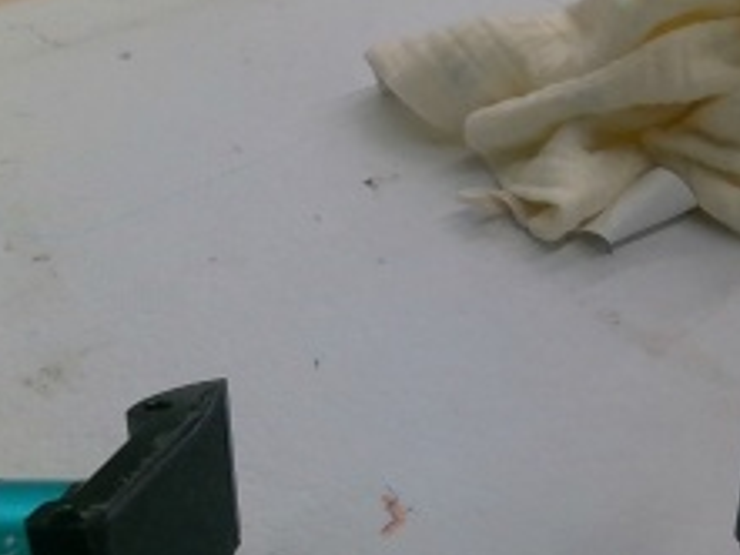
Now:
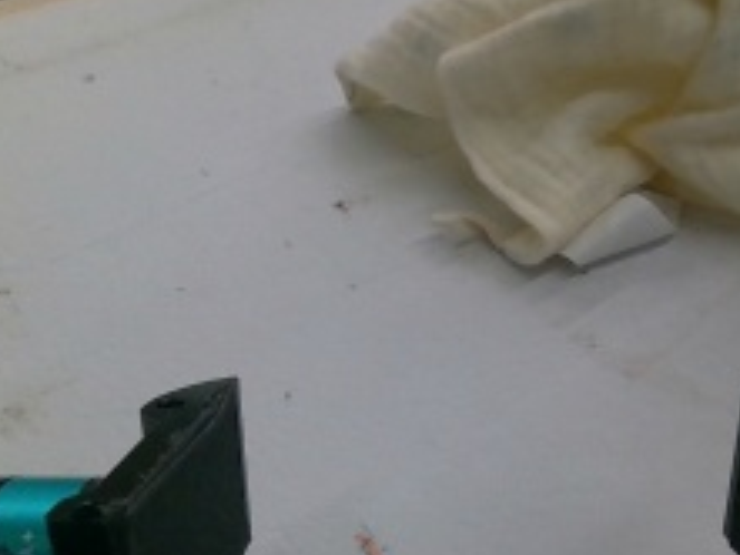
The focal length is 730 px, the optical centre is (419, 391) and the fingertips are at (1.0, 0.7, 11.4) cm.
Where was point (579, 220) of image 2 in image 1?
[601, 199]
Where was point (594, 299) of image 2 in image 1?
[618, 271]
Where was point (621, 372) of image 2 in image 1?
[643, 348]
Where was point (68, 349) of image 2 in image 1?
[104, 313]
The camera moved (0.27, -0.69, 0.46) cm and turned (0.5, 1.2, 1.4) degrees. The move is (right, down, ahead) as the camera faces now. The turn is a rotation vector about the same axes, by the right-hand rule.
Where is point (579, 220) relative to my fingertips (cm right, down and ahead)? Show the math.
Match in image 1: (601, 199)
Lens distortion: small
Without the rotation = (601, 199) rotated by (-0.5, -1.2, -1.4) degrees = (580, 203)
Shift in y = 203 - 220 = -17 px
Pixels from centre = 203 - 391 = -188 px
Depth = (focal length · move down - pixels from centre · move ahead) / shift = (730 · (-0.69) - (-188) · 0.46) / (-17) = (-503.7 - (-86.48)) / (-17) = -417.22 / (-17) = 24.5 cm
Right of the camera = (x - centre x) · depth / focal length = (579 - 419) · 24.5 / 730 = 5.4 cm
Down from the camera = (y - centre y) · depth / focal length = (220 - 391) · 24.5 / 730 = -5.7 cm
Offset = (right, down, depth) - fingertips = (5.4, -5.7, 24.5) - (1.0, 0.7, 11.4) = (4.4, -6.4, 13.1) cm
Between the fingers? no
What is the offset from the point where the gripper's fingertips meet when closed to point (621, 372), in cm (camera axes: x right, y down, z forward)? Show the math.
Match in image 1: (643, 348)
Lens distortion: small
Without the rotation = (643, 348) rotated by (-0.5, -1.2, -1.4) degrees = (625, 349)
Shift in y = 349 - 372 = -23 px
Pixels from centre = 349 - 391 = -42 px
Depth = (focal length · move down - pixels from centre · move ahead) / shift = (730 · (-0.69) - (-42) · 0.46) / (-23) = (-503.7 - (-19.32)) / (-23) = -484.38 / (-23) = 21.1 cm
Right of the camera = (x - centre x) · depth / focal length = (621 - 419) · 21.1 / 730 = 5.8 cm
Down from the camera = (y - centre y) · depth / focal length = (372 - 391) · 21.1 / 730 = -0.5 cm
Offset = (right, down, depth) - fingertips = (5.8, -0.5, 21.1) - (1.0, 0.7, 11.4) = (4.8, -1.2, 9.7) cm
Between the fingers? no
